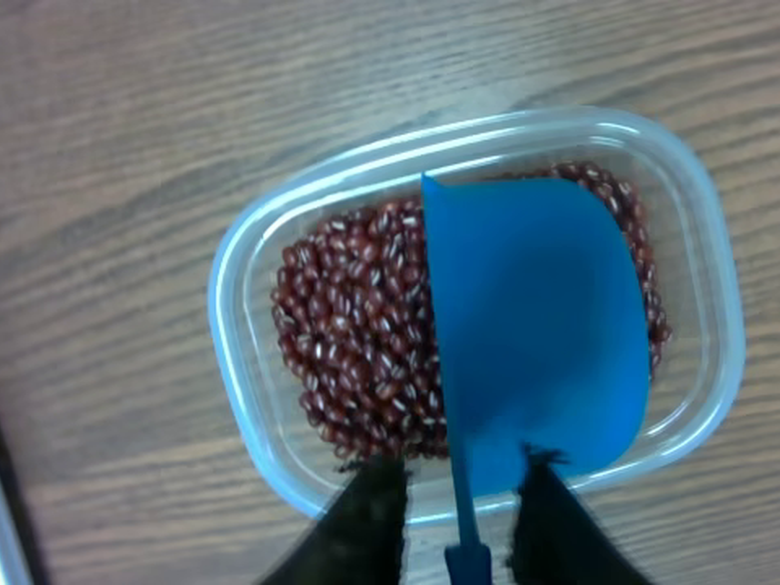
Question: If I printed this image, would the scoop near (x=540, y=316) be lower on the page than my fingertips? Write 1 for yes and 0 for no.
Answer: 0.

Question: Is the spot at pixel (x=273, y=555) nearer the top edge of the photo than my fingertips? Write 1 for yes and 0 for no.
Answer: 0.

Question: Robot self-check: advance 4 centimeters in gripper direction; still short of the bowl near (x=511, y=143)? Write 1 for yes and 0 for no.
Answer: 1

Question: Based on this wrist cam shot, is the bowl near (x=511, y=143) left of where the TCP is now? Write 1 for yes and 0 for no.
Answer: 0

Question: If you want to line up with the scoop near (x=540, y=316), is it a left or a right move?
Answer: Right.

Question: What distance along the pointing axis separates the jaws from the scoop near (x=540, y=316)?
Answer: 3.3 centimeters.

